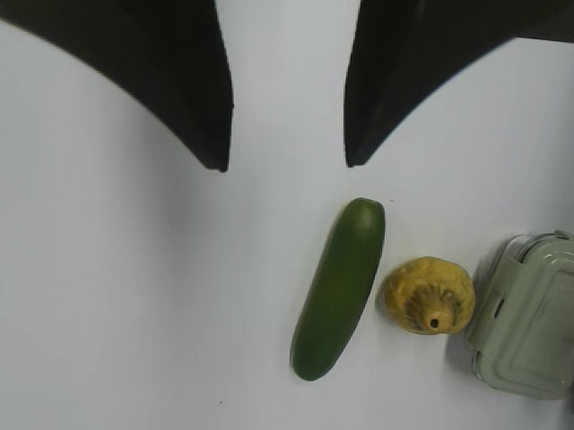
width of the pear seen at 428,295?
About 3 in, judging by the image.

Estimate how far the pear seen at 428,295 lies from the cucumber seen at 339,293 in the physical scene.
Looks like 3 in.

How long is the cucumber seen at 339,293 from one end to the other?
Estimated 7 in.

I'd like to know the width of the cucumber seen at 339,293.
roughly 2 in

